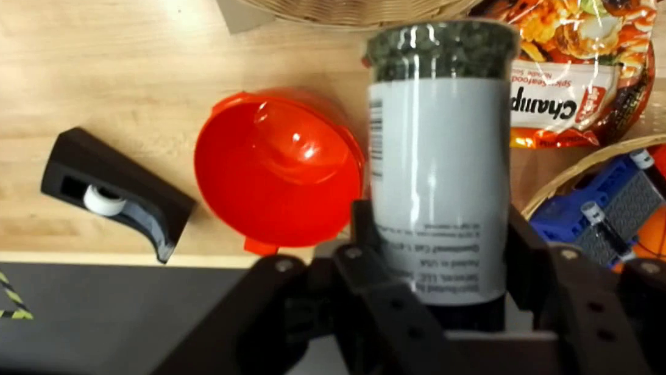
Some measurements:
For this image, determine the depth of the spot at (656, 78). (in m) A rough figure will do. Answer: 0.34 meters
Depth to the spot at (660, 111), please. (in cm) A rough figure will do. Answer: 35 centimeters
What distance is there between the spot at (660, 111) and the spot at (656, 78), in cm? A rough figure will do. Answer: 3 centimeters
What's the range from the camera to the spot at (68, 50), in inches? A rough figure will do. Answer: 17 inches
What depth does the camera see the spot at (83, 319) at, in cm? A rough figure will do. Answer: 201 centimeters
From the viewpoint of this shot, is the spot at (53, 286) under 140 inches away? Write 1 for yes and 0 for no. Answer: 1
